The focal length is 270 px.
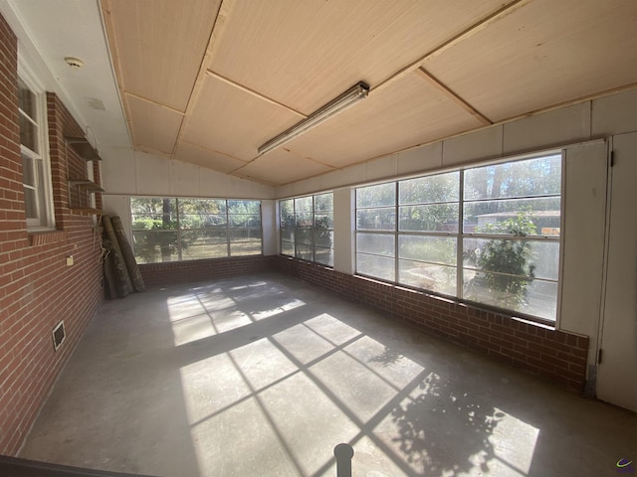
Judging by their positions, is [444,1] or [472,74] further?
[472,74]

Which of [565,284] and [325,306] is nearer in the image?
[565,284]

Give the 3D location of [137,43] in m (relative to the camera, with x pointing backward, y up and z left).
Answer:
(-2.36, 1.69, 1.56)

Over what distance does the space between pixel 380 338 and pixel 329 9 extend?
135 inches

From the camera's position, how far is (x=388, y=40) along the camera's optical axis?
6.44 feet

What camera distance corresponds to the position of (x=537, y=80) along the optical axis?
220 centimetres

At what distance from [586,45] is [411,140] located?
1.90 metres

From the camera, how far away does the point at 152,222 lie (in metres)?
6.40

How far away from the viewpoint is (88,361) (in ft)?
10.1

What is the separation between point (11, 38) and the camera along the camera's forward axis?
7.02ft

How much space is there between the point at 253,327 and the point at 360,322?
1.60m

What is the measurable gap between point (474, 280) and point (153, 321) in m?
4.63

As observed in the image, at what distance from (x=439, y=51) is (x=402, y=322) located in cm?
342

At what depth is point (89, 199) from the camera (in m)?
4.80

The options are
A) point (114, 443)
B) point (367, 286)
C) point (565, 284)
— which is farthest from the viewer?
point (367, 286)

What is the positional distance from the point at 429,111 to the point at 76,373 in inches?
180

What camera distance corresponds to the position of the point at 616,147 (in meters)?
2.24

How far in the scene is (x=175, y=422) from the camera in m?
2.17

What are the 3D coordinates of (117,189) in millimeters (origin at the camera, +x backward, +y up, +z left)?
(-6012, 1080, 4397)

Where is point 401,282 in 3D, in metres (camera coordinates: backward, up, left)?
(-4.29, -0.69, -1.30)

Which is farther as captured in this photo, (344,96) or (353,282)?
(353,282)

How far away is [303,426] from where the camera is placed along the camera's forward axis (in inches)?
83.4

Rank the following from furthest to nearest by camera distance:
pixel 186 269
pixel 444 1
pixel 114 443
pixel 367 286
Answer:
pixel 186 269
pixel 367 286
pixel 114 443
pixel 444 1
